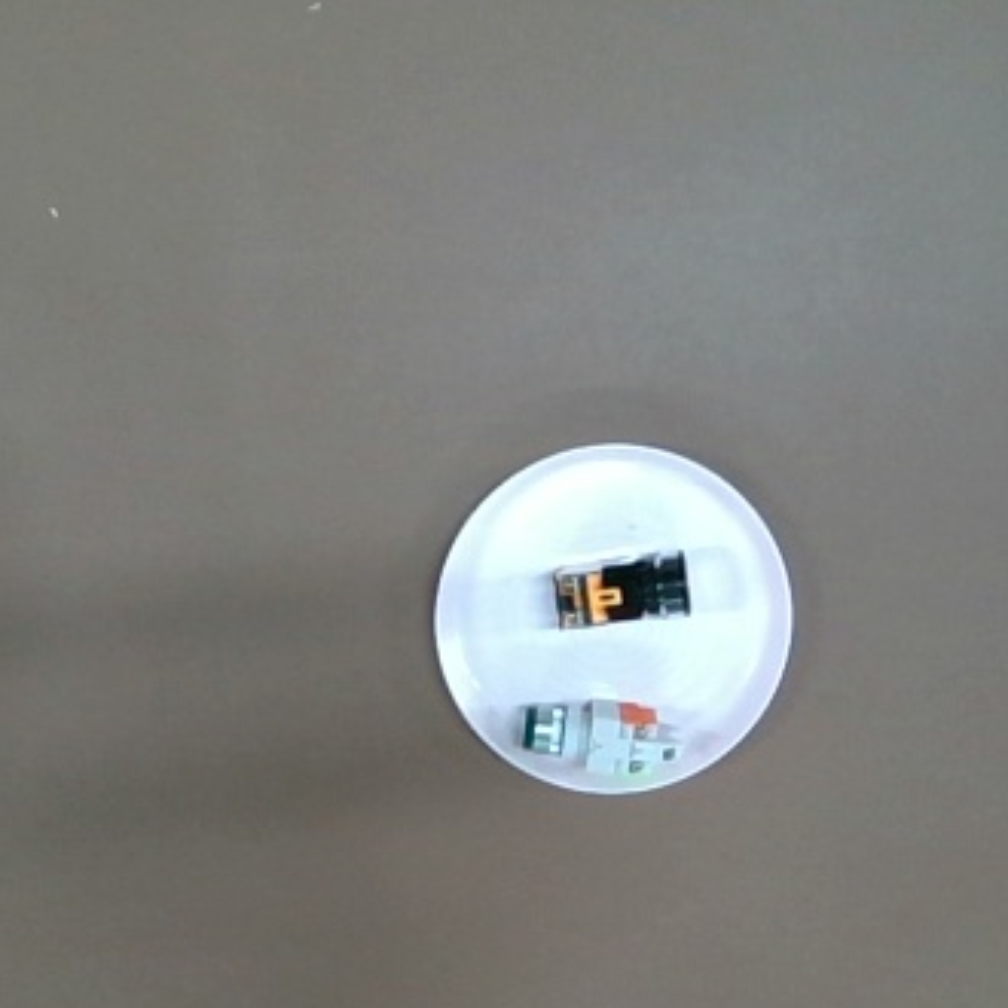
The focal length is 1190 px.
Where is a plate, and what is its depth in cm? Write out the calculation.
Location: (609, 502)
Endpoints: (488, 745), (737, 496)
Apparent span = √((737 - 488)² + (745 - 496)²) = 352 px
Real span ≈ 18.5 cm
Distance = focal length · real span / apparent span = 1190 · 18.5 / 352 = 62.5 cm
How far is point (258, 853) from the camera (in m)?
0.670
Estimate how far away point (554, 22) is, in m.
0.576
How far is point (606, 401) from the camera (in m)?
0.612
